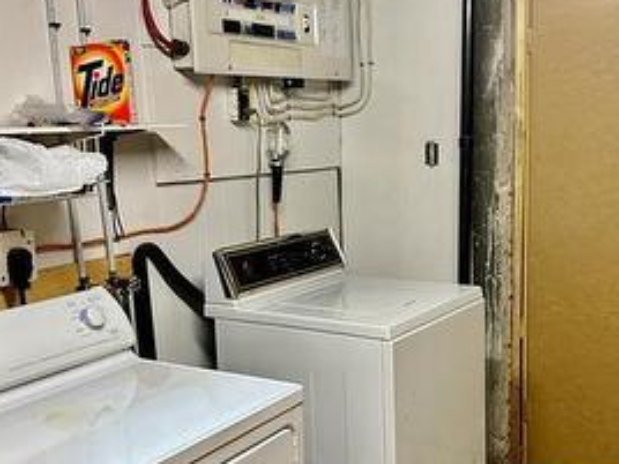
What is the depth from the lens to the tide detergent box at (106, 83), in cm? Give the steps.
Edge pixels: (111, 40), (111, 124)
Actual size across the line of sight ≈ 24.0 cm
Size in pixels = 124 − 40 = 84 px
Focal length ≈ 840 px
Depth = focal length × actual size ÷ size in pixels = 840 × 24.0 ÷ 84 = 240.0 cm
